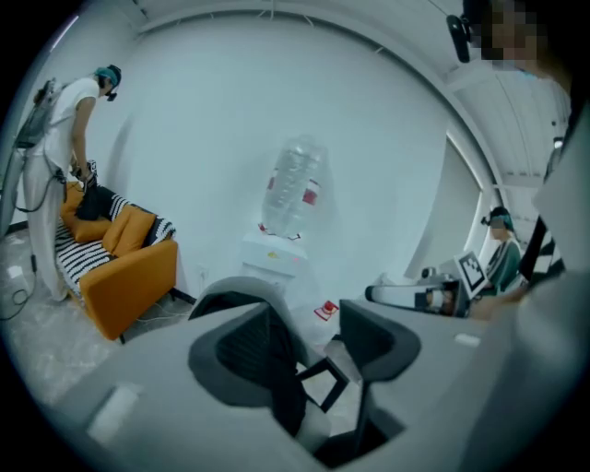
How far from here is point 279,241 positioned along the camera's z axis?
73.2cm

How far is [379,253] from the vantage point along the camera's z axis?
3.375 ft

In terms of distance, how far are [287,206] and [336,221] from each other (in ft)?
1.244

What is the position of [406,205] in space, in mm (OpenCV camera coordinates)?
(886, -250, 975)

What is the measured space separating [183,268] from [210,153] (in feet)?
2.762

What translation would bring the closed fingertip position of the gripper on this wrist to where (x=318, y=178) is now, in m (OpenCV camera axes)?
(0.089, -0.340, 0.556)

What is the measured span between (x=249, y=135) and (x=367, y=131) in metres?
0.791

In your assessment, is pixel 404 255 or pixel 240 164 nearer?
pixel 240 164

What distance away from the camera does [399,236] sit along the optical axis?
1.041 metres

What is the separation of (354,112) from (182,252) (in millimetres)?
1550

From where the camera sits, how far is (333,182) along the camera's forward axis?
82.5 centimetres

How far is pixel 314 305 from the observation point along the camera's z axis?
3.313 feet

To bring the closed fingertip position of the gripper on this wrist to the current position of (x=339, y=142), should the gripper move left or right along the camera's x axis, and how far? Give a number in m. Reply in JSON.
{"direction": "right", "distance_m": 0.251}

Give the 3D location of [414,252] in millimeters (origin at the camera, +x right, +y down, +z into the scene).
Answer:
(1156, 170, 1159)

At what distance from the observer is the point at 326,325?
988 mm

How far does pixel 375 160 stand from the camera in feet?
2.733

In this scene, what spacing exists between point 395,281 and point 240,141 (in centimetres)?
164.2

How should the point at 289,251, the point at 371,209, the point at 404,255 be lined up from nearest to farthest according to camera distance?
1. the point at 289,251
2. the point at 371,209
3. the point at 404,255

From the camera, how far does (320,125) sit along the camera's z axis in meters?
0.742

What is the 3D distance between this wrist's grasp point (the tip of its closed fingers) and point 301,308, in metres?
1.013

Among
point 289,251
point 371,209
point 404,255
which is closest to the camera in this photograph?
point 289,251

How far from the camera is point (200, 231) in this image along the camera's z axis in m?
0.814

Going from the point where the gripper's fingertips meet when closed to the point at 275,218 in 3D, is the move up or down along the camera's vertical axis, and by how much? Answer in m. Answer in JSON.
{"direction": "up", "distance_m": 0.134}

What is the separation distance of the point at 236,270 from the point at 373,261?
39.14 inches

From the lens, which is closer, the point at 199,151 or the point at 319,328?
the point at 199,151

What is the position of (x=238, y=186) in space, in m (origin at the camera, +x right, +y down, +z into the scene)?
(-0.374, -0.300, 0.792)

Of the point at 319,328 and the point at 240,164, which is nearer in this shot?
the point at 240,164
